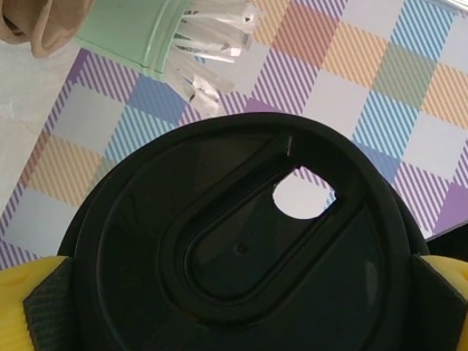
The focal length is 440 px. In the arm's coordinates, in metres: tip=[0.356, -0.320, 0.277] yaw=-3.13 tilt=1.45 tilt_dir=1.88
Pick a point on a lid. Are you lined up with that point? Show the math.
Lid: pixel (245, 281)
Where the gripper would land if lowered straight down: (225, 273)
Offset right in the picture ≈ 0.000 m
Offset up in the picture ≈ -0.001 m
Picture right, in the arm's axes = (cos(yaw), sin(yaw)) = (cos(-3.13), sin(-3.13)) = (-1.000, -0.012)
Picture up, in the arm's axes = (-sin(yaw), cos(yaw)) = (0.012, -1.000)
Move = offset right * picture right + offset up * picture up = 0.000 * (-1.000, -0.012) + (-0.001) * (0.012, -1.000) = (0.000, 0.001) m
Target = tip + move = (0.356, -0.320) + (0.000, 0.001) = (0.356, -0.319) m
Length of the move = sqrt(0.000^2 + 0.001^2) = 0.001 m
Lined up (within 0.02 m)? 0.001 < 0.02, so yes
